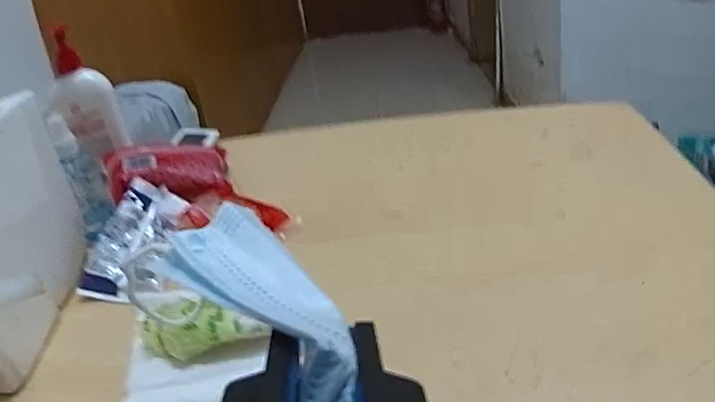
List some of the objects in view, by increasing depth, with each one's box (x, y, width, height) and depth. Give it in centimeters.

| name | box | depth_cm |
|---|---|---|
| green plastic wrapper | [141, 298, 130, 65] | 29.0 |
| red plastic bag | [225, 192, 69, 42] | 40.4 |
| clear plastic bottle | [45, 113, 69, 130] | 42.4 |
| red plastic bag | [104, 145, 129, 57] | 44.4 |

